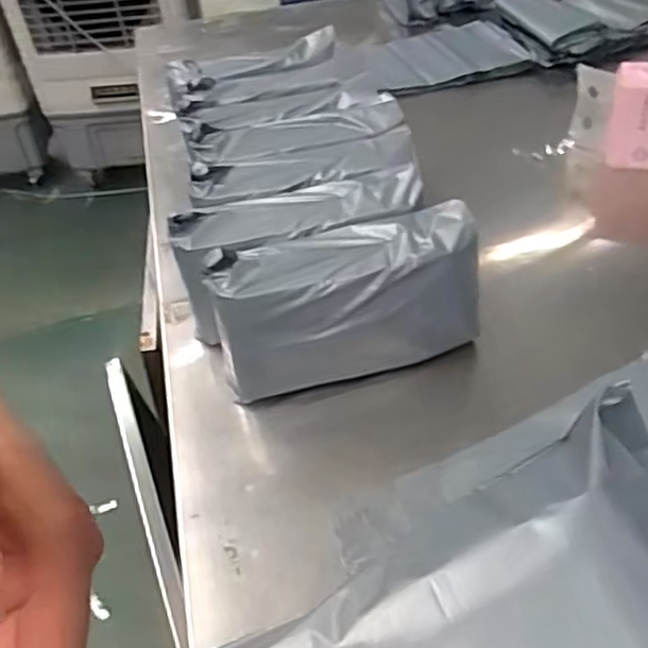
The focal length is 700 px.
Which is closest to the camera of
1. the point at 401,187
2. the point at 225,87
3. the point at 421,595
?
the point at 421,595

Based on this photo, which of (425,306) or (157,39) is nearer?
(425,306)

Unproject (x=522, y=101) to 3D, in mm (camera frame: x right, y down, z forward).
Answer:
(388, -437, 1339)

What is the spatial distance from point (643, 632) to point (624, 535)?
0.078ft

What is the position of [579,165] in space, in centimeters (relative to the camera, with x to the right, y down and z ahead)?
(40.4, -25.2, 108.0)

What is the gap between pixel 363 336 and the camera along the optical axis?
71.1cm

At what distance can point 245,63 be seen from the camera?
1083 mm

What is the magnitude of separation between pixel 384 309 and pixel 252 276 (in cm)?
13.5

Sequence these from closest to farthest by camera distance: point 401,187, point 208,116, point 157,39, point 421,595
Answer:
1. point 421,595
2. point 401,187
3. point 208,116
4. point 157,39

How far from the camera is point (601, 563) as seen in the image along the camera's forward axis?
0.188m

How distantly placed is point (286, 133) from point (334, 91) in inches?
5.32

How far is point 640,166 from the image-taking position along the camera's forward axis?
40.35 inches

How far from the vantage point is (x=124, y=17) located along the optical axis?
7.832 ft

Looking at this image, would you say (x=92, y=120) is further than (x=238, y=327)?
Yes

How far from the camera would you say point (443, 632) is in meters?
0.192

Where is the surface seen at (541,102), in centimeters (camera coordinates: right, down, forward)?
(42.5, -43.4, 133.4)

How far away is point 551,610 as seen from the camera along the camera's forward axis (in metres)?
0.187

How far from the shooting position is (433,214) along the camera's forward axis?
705 mm

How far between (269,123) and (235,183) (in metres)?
0.159

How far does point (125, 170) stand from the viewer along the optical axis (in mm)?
2646

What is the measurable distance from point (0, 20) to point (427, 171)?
1869 millimetres

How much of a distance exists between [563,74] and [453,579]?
1336 mm

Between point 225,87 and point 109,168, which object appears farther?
point 109,168
